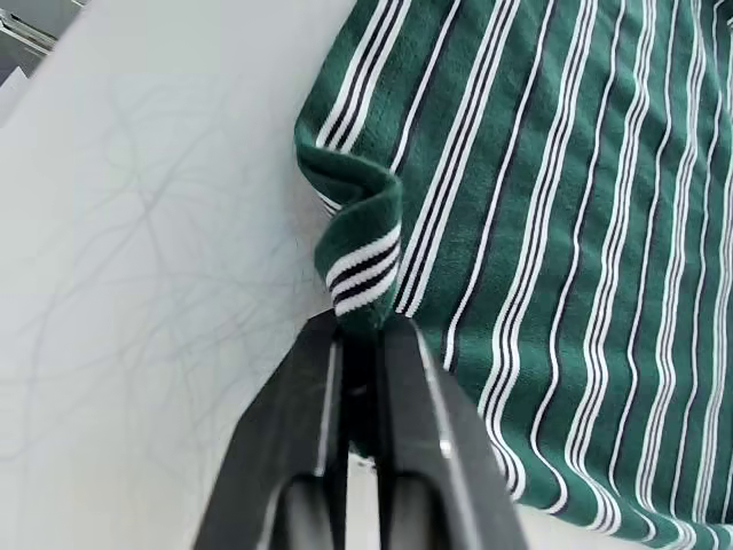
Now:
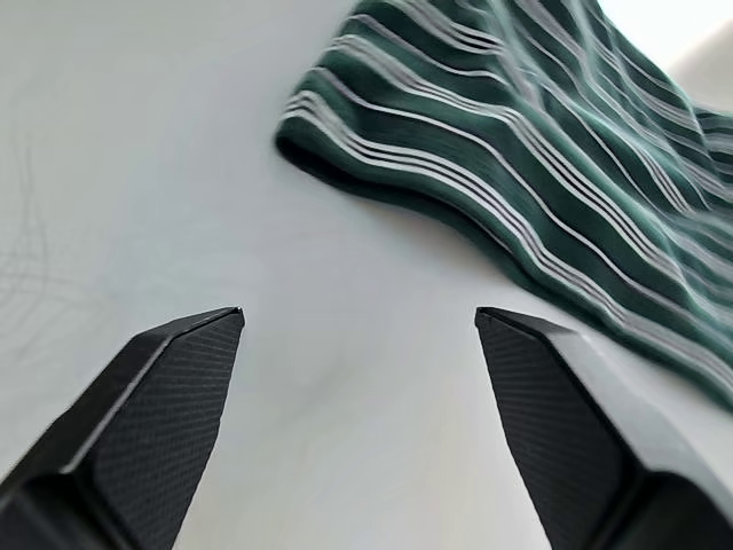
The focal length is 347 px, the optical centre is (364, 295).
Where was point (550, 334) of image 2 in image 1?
on the gripper
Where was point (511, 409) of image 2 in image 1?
on the gripper
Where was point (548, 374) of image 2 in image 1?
on the gripper
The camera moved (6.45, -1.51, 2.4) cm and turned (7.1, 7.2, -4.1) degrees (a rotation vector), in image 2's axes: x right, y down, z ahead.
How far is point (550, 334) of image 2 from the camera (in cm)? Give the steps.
Match in image 1: it moves with the camera, so can't triangulate
Depth by eye ≈ 6.8 cm
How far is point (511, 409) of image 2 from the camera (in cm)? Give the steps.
Match in image 1: it moves with the camera, so can't triangulate
Depth by eye ≈ 8.3 cm
